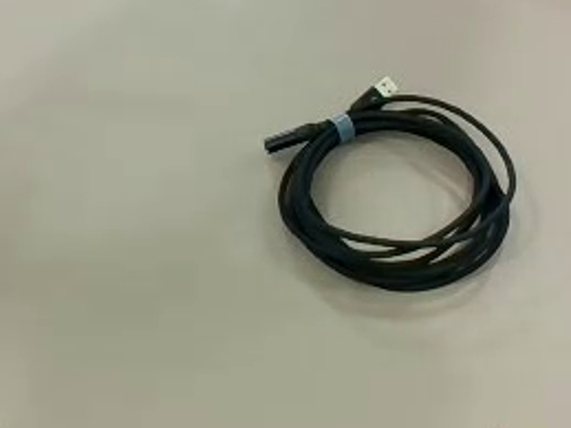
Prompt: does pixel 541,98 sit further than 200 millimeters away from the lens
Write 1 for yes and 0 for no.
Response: 1

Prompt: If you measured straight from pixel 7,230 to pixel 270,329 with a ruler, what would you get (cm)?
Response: 19 centimeters.

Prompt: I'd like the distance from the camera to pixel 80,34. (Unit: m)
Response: 0.61 meters.

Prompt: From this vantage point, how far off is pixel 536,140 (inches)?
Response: 20 inches.

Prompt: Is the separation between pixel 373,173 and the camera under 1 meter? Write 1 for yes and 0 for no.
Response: 1

